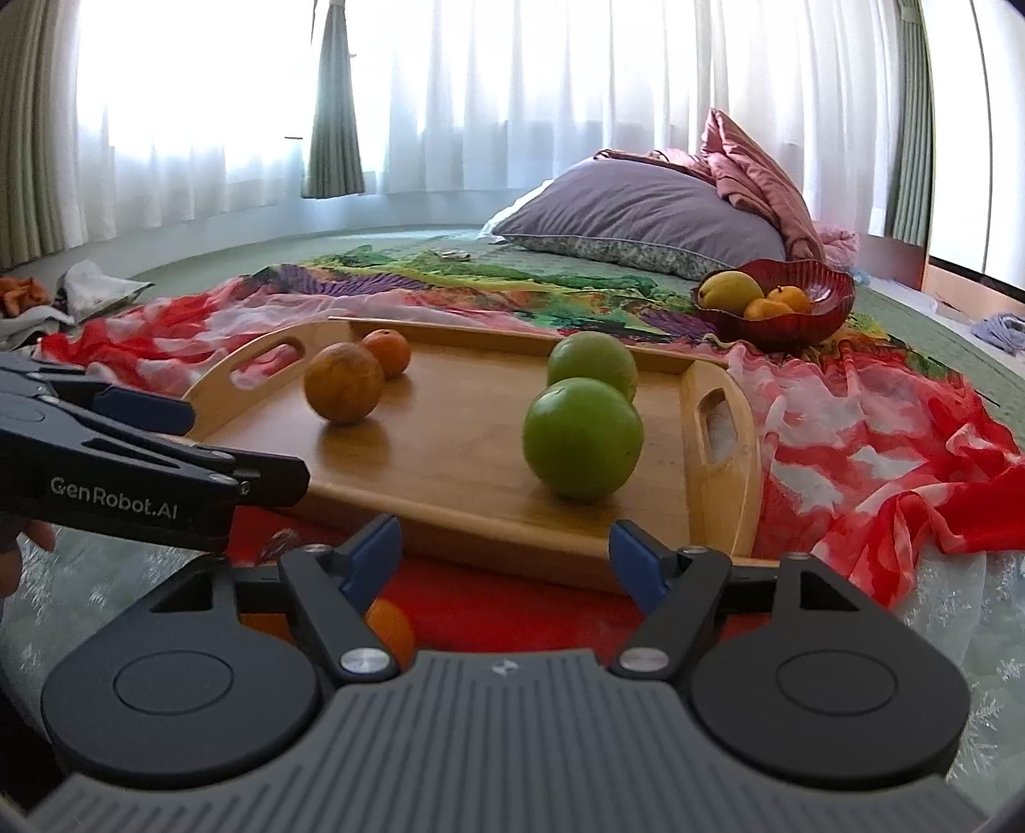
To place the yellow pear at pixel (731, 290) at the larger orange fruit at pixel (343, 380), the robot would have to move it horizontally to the left in the image.
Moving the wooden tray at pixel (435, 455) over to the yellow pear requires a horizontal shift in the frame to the right.
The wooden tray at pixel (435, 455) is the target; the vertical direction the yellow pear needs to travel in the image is down.
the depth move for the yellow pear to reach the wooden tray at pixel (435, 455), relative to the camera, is closer
